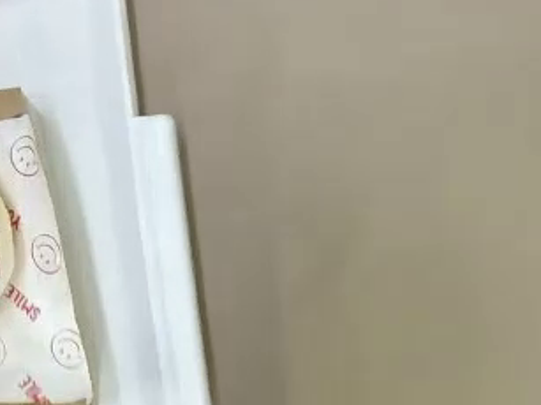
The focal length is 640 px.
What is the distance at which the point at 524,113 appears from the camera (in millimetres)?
266

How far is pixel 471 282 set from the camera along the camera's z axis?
0.276 m

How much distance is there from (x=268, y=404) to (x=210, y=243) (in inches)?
3.14

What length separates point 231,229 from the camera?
275mm

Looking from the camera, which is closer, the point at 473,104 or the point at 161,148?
the point at 161,148

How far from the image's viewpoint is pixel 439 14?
0.261 meters

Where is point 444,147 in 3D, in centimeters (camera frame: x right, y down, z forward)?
(7.5, -2.4, 26.8)

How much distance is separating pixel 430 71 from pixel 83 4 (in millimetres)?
148

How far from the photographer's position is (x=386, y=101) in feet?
0.875

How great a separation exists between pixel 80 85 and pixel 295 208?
0.346 ft

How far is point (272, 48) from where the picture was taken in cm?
26.5

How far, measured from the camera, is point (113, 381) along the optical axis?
0.277 m

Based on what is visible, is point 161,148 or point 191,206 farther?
point 191,206

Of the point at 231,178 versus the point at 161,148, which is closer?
the point at 161,148

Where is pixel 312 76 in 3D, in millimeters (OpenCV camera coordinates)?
(18, -53, 266)

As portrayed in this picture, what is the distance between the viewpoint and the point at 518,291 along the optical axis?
0.275 m

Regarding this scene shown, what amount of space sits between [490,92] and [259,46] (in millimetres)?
102
